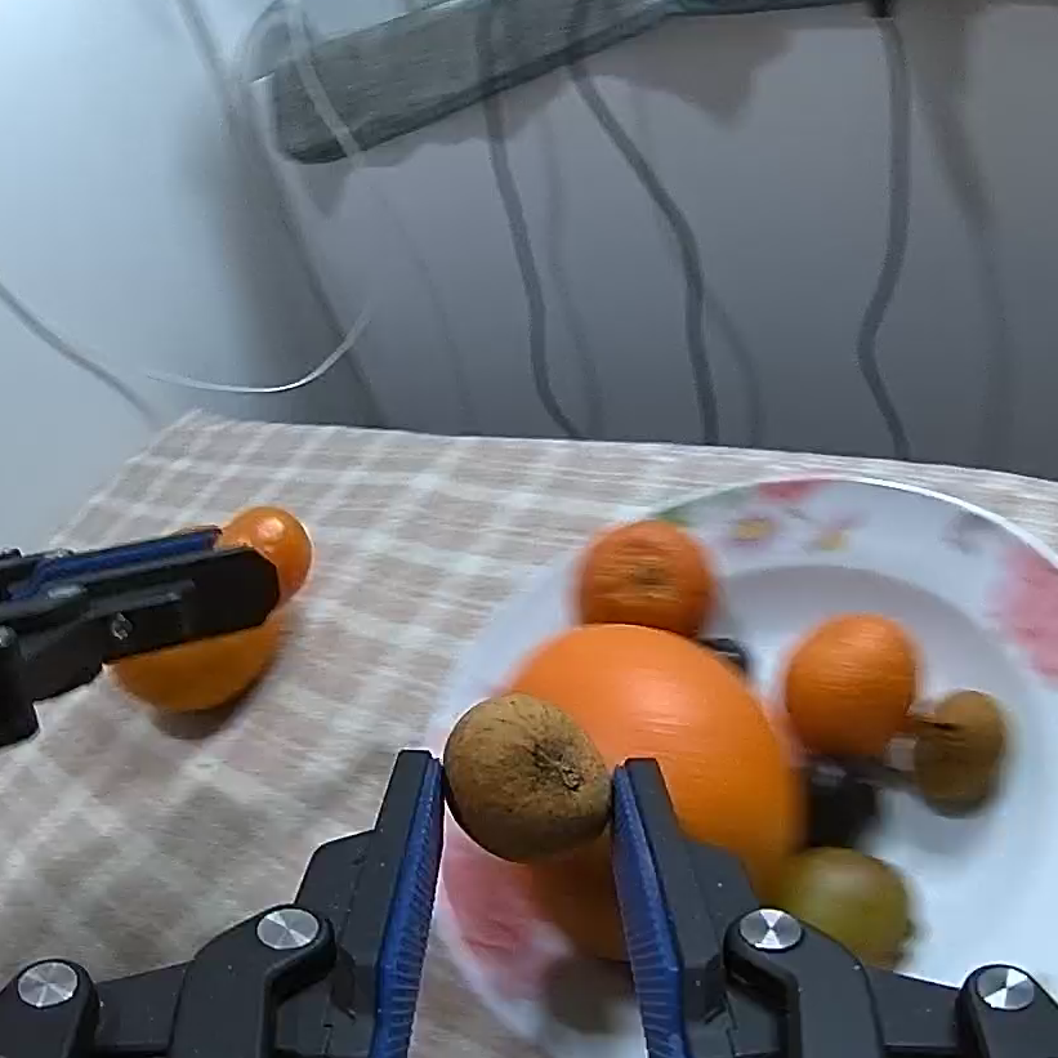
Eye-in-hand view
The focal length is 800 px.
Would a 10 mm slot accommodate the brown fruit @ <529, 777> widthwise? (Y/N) N.
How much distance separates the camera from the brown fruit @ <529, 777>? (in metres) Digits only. 0.113
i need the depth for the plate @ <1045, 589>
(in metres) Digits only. 0.174
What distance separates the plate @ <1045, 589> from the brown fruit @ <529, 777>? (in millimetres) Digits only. 151
